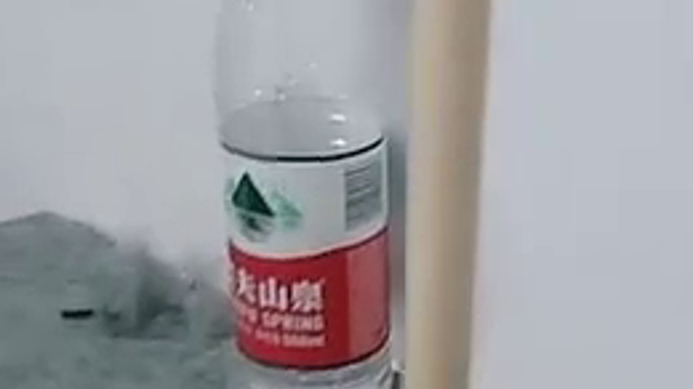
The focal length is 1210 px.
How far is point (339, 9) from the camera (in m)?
0.435
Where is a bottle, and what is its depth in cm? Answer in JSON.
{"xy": [297, 94], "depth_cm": 43.5}
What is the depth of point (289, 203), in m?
0.439
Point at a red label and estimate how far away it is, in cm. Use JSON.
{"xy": [310, 313], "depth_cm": 46.0}
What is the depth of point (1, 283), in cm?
59.6
